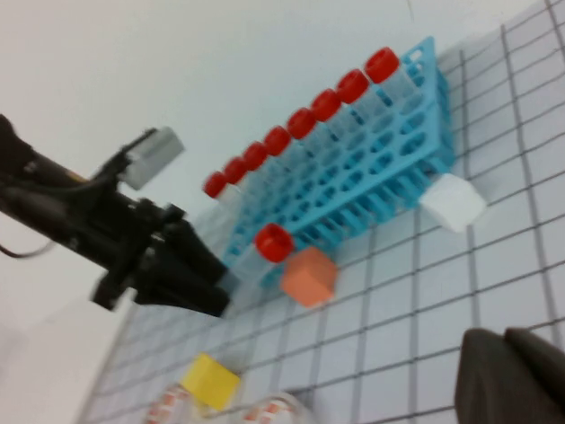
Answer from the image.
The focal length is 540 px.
| the spot at <549, 265> camera distance | 35 centimeters. |
| the spot at <97, 191> distance to camera | 40 centimeters. |
| proximity winner the spot at <286, 376> vs the spot at <501, 262> | The spot at <501, 262>. |
| which farther the spot at <375, 187> vs the spot at <79, 333> | The spot at <79, 333>. |
